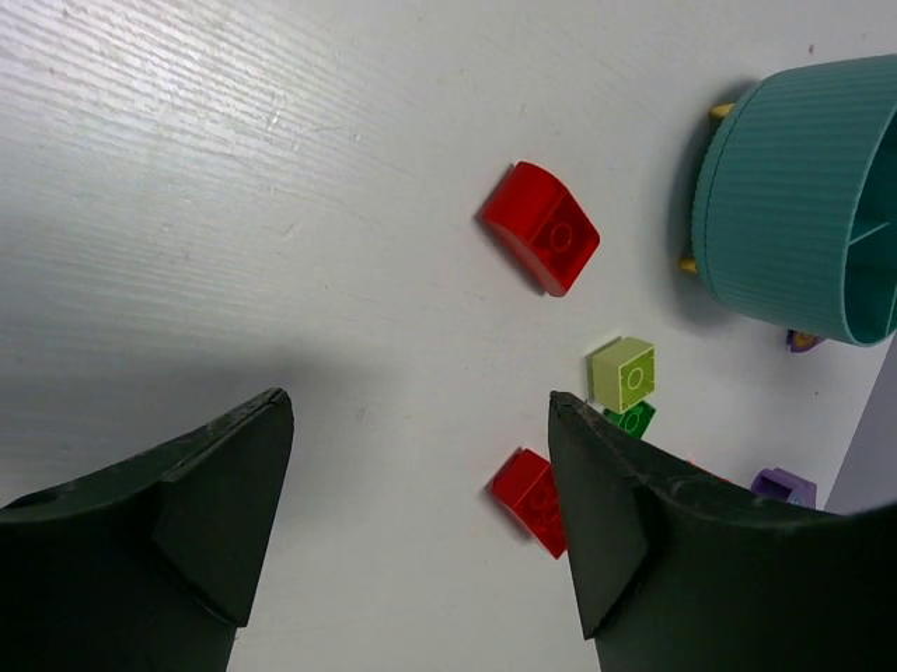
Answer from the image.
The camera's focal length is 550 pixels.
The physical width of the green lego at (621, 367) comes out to 3.8 centimeters.
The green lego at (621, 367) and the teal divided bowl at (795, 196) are 11.6 centimeters apart.
